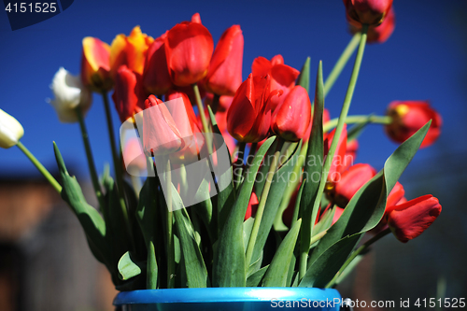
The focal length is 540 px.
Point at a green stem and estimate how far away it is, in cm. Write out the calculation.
Pixel: (341, 118)
Edges: (311, 233), (367, 26)
Span in pixels = sqrt((367 - 311)**2 + (233 - 26)**2) = 214 px
Physical span ~ 23.7 cm
Depth = focal length * physical span / span in pixels = 540 * 23.7 / 214 = 59.8 cm
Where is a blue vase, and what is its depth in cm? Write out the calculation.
Pixel: (228, 299)
Edges: (114, 301), (340, 299)
Span in pixels = sqrt((340 - 114)**2 + (301 - 299)**2) = 226 px
Physical span ~ 21.8 cm
Depth = focal length * physical span / span in pixels = 540 * 21.8 / 226 = 52.1 cm
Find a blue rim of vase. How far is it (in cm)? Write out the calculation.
Pixel: (223, 295)
Edges: (115, 297), (337, 293)
Span in pixels = sqrt((337 - 115)**2 + (297 - 293)**2) = 222 px
Physical span ~ 21.3 cm
Depth = focal length * physical span / span in pixels = 540 * 21.3 / 222 = 51.8 cm
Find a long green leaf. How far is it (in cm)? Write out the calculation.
Pixel: (233, 231)
Edges: (222, 285), (267, 139)
Span in pixels = sqrt((267 - 222)**2 + (285 - 139)**2) = 153 px
Physical span ~ 15.0 cm
Depth = focal length * physical span / span in pixels = 540 * 15.0 / 153 = 52.9 cm
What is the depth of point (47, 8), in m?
0.689
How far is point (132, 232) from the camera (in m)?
0.652
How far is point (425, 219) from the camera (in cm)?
57.6
